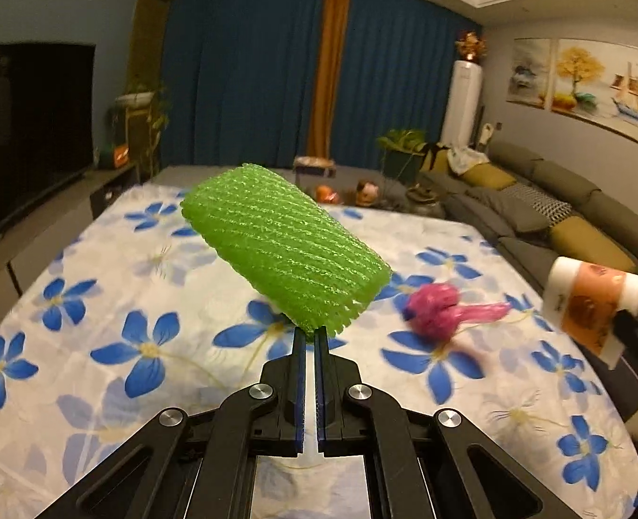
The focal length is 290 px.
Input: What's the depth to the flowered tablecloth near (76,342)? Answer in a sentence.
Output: Its depth is about 20 cm.
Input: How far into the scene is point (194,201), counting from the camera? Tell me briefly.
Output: About 16 cm.
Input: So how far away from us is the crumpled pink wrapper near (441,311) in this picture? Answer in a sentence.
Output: It's about 27 cm away.
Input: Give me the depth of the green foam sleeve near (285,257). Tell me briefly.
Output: Roughly 13 cm.
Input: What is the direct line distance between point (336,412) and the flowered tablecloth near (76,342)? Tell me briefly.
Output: Around 28 cm, point to point.
